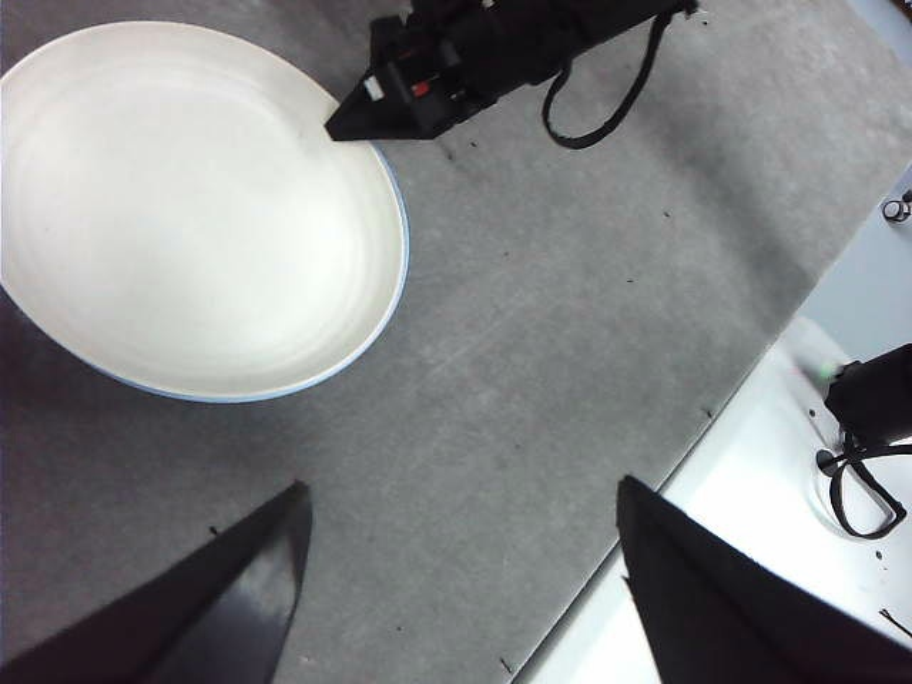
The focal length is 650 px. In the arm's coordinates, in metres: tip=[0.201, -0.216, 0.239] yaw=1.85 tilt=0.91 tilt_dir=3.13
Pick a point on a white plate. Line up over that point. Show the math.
White plate: pixel (185, 214)
Where the gripper would land: (311, 618)
Error right in the image ≈ -0.087 m
Error up in the image ≈ 0.179 m
Image right, in the arm's axes = (cos(yaw), sin(yaw)) = (cos(1.85), sin(1.85)) = (-0.276, 0.961)
Image up, in the arm's axes = (-sin(yaw), cos(yaw)) = (-0.961, -0.276)
Move = error right · image right + error up · image up = -0.087 · (-0.276, 0.961) + 0.179 · (-0.961, -0.276) = (-0.148, -0.133) m
Goal = tip + move = (0.201, -0.216) + (-0.148, -0.133) = (0.053, -0.349) m
Distance to move = √((-0.148)² + (-0.133)²) = 0.199 m
Lined up already (within 0.02 m)? 0.199 ≥ 0.02, so no
